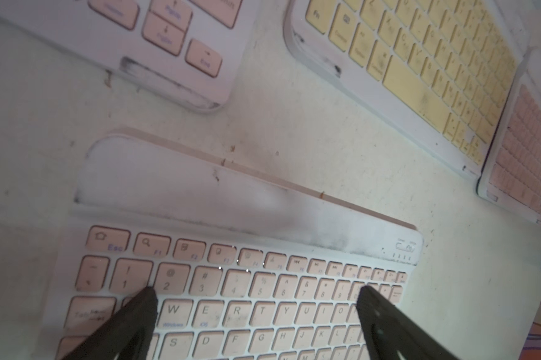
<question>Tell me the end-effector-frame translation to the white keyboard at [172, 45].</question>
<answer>left 0.034 m; up 0.096 m; forward 0.034 m</answer>
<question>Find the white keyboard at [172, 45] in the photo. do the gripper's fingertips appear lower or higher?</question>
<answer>lower</answer>
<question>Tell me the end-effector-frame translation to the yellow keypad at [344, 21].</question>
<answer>right 0.049 m; up 0.111 m; forward 0.077 m</answer>
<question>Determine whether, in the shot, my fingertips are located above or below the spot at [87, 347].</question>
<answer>above</answer>
